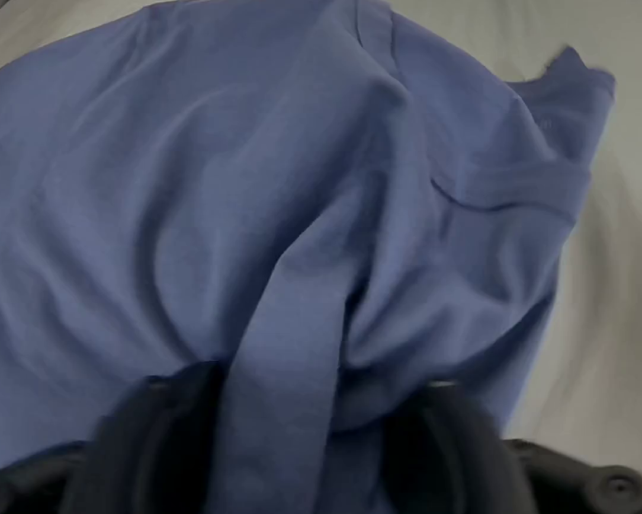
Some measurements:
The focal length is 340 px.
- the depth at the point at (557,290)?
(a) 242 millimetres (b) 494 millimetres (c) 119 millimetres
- c
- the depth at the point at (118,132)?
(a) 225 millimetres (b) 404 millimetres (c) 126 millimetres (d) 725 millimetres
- c
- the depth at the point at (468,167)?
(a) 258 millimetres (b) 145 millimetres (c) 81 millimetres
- b
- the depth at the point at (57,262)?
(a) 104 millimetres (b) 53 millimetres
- a
